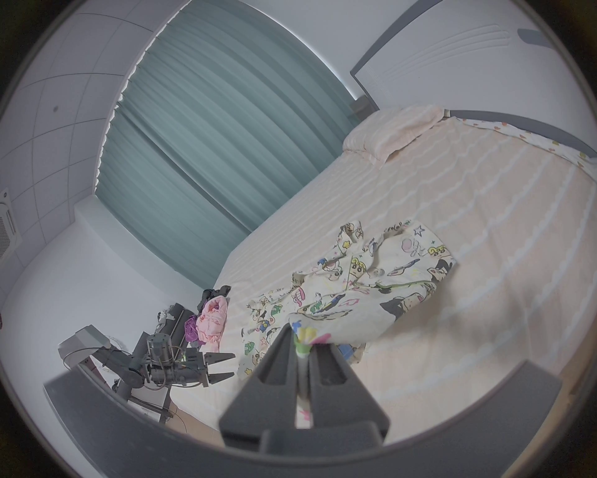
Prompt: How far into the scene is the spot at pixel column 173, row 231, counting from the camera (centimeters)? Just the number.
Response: 188.6

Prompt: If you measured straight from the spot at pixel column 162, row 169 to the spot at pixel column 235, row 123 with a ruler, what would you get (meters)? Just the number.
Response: 1.032

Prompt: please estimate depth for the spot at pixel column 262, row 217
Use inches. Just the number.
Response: 70.3

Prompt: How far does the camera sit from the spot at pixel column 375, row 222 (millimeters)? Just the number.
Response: 422

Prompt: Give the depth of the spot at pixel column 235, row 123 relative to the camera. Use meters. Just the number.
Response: 1.245

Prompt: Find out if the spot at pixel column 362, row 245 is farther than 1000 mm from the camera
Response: no

